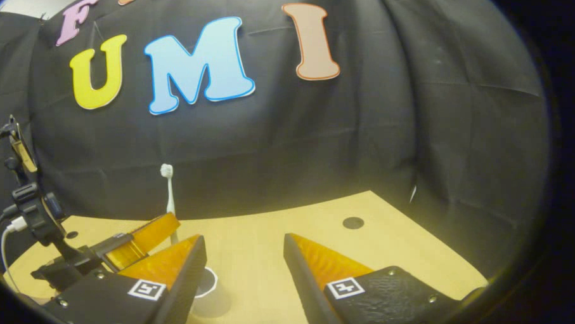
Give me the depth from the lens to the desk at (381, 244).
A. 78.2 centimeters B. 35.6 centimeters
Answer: B
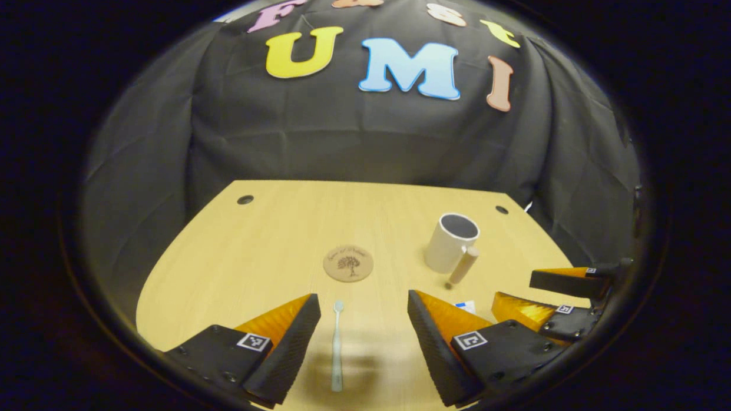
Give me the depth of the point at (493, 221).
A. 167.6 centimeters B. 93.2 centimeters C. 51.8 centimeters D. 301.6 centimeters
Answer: C
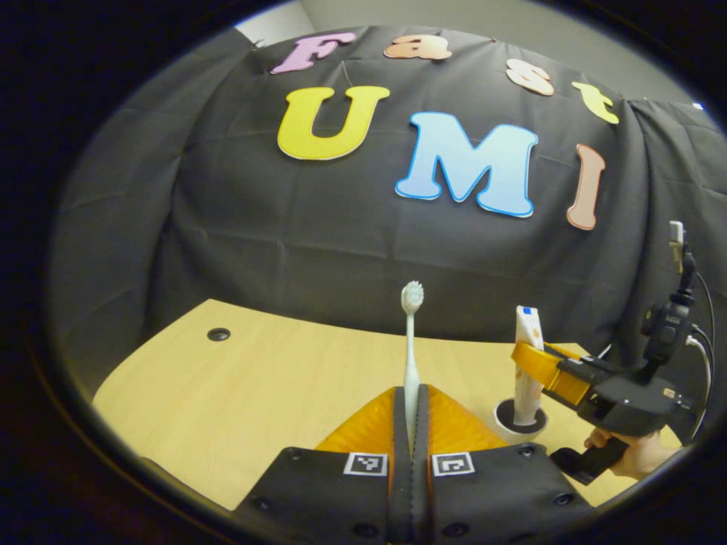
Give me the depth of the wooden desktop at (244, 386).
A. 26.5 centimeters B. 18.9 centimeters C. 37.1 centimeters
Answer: C
